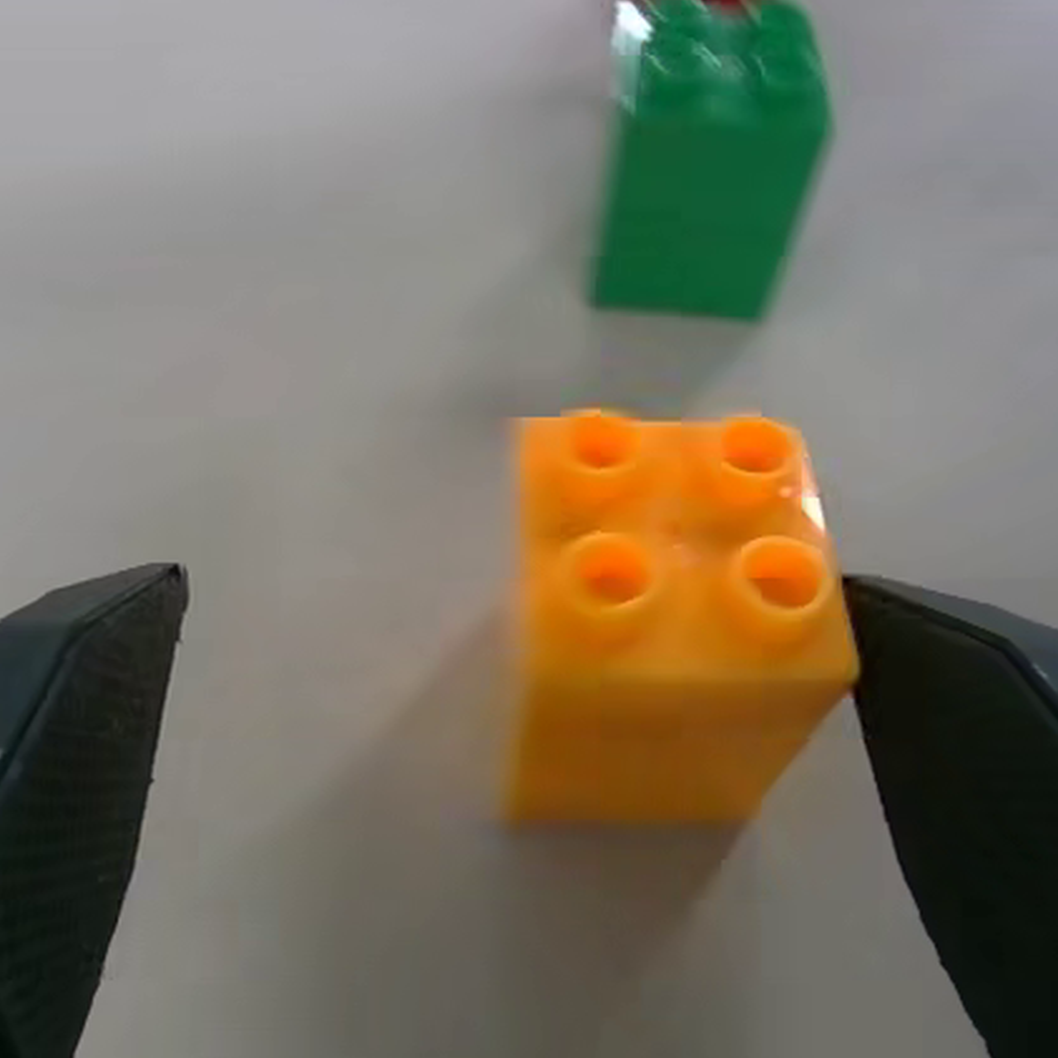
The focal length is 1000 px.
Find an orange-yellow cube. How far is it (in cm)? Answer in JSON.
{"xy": [672, 614], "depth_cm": 9.8}
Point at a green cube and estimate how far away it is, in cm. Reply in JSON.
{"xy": [712, 162], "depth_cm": 16.0}
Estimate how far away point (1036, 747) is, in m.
0.069
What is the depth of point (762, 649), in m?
0.095
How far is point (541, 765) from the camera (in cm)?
11.5
